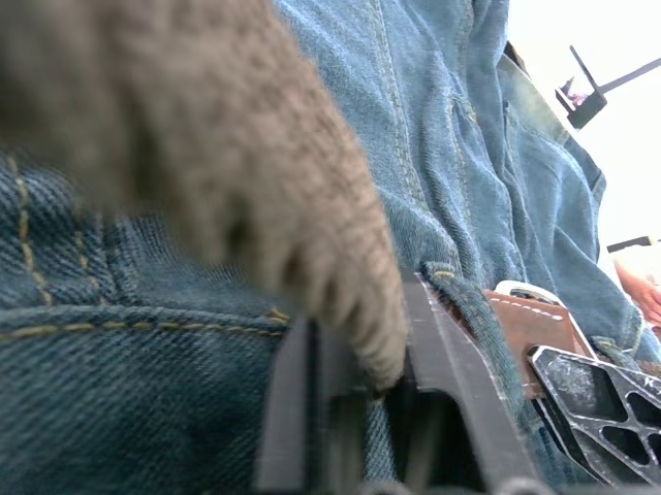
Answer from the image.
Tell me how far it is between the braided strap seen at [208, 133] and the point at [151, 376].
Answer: around 48 millimetres
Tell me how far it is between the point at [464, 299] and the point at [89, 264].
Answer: around 81 millimetres
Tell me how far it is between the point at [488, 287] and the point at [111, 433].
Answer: around 129 millimetres
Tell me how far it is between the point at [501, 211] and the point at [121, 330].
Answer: around 169 millimetres
